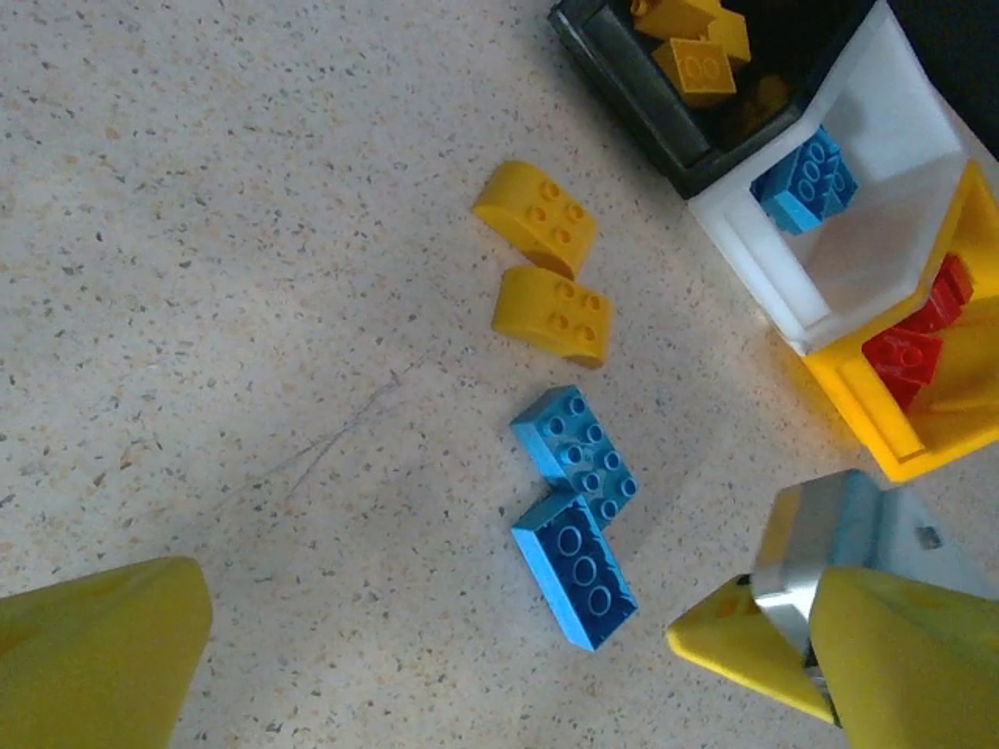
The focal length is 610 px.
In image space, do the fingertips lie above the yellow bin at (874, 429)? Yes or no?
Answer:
No.
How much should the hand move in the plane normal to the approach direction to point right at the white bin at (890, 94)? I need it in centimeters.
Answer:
You'd move 24.4 centimeters right and 5.7 centimeters up.
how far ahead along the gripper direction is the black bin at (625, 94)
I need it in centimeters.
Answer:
Around 27.3 centimeters forward.
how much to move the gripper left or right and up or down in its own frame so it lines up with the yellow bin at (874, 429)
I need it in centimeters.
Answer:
Move 23.1 centimeters right and 13.2 centimeters down.
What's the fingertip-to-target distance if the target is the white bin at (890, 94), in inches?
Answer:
The white bin at (890, 94) is 17.4 inches away.
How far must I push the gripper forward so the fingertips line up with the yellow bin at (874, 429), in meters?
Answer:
Approx. 0.260 meters.
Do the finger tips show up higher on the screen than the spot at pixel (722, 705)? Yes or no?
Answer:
Yes.
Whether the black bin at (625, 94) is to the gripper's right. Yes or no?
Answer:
yes
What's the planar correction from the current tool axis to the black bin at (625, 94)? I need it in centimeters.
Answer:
Shift 5.8 centimeters right and 6.0 centimeters up.
